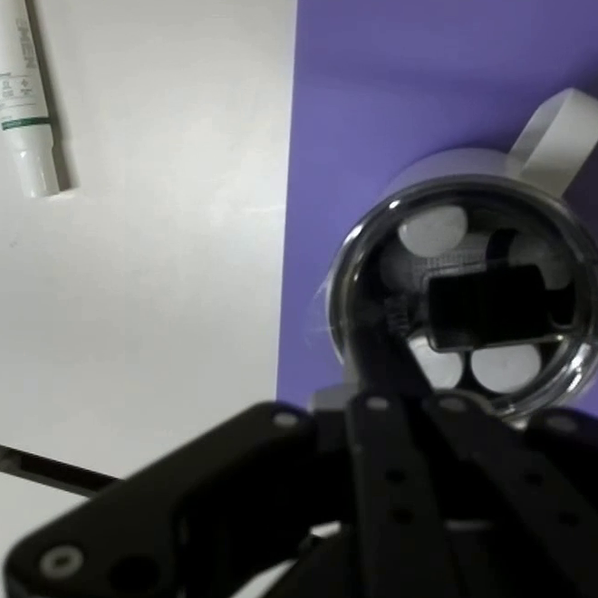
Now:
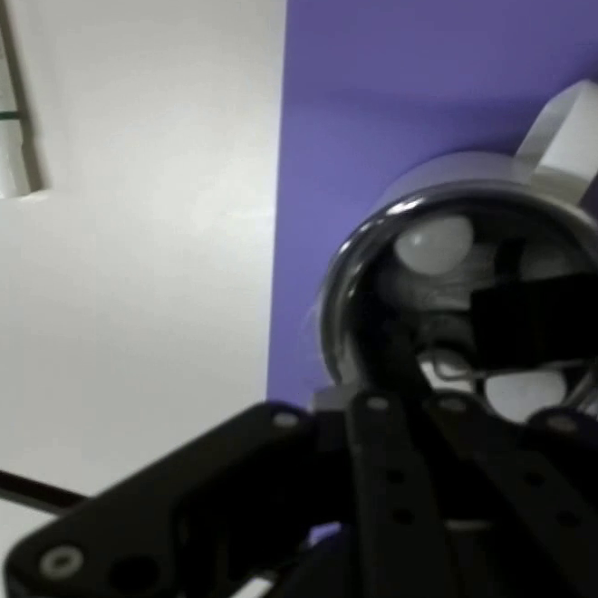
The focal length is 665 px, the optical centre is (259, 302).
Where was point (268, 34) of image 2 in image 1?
[281, 43]
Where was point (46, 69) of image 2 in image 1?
[75, 76]
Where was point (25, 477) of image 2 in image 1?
[52, 458]
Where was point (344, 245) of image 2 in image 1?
[350, 235]
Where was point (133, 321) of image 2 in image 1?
[154, 310]
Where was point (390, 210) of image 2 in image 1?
[393, 202]
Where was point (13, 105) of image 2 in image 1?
[44, 111]
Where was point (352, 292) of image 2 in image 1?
[356, 277]
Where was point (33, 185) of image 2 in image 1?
[62, 184]
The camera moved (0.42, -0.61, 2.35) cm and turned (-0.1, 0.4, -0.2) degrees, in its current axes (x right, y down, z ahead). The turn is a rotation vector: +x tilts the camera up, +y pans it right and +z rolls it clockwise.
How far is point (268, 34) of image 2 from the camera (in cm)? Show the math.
In image 1: (281, 43)
Lens distortion: small
With the camera's turn undone = (281, 43) rotated by (0.1, -0.4, 0.2) degrees = (277, 42)
Disparity in x = 277 - 268 = 9 px, too small to triangulate
Estimated depth ≈ 26.9 cm
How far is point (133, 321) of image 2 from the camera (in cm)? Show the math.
In image 1: (154, 310)
Lens distortion: small
With the camera's turn undone = (154, 310) rotated by (0.1, -0.4, 0.2) degrees = (149, 308)
Disparity in x = 149 - 133 = 16 px
Pixels from centre = 149 - 259 = -110 px
Depth = (focal length · move right - pixels from centre · move ahead) / disparity = (665 · 0.42 - (-110) · 2.35) / 16 = (279.3 - (-258.5)) / 16 = 537.8 / 16 = 33.6 cm
